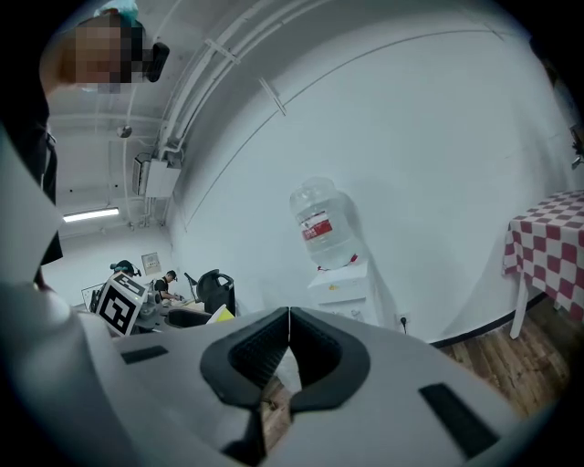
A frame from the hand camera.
Looking through the camera, pixel [321, 303] is about 24 inches away.
Looking through the camera, pixel [306, 225] is about 26 inches away.
The range from the camera to pixel [255, 289] is 49 inches.
In this image, the depth of pixel [364, 177] is roughly 26 inches.
Looking through the camera, pixel [312, 152] is about 31 inches away.
From the viewpoint of this photo, pixel [307, 113] is 29 inches away.
By my estimate, pixel [196, 225] is 68 inches from the camera.
The 3D distance between pixel [321, 303] and pixel [306, 225] comes to 15 inches.
